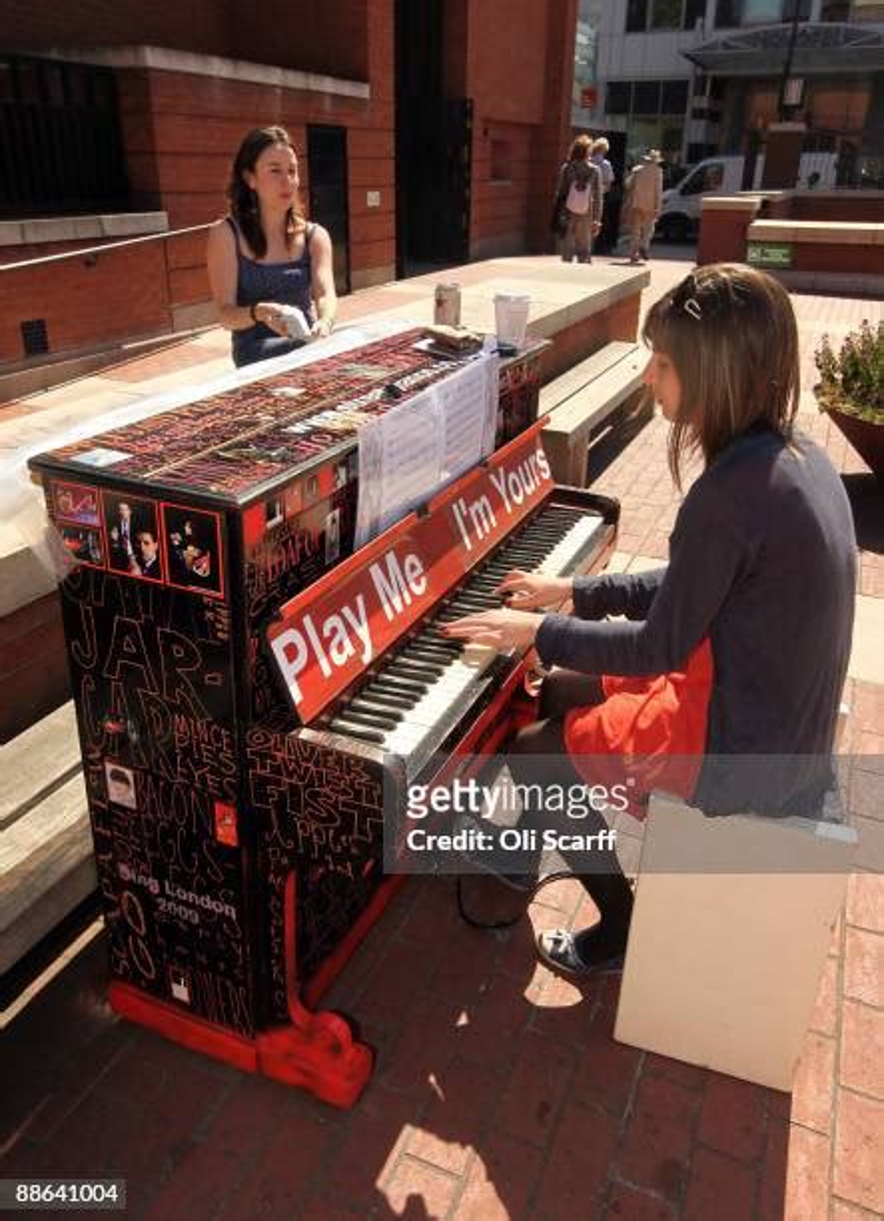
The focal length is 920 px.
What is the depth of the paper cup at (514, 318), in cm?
369.9
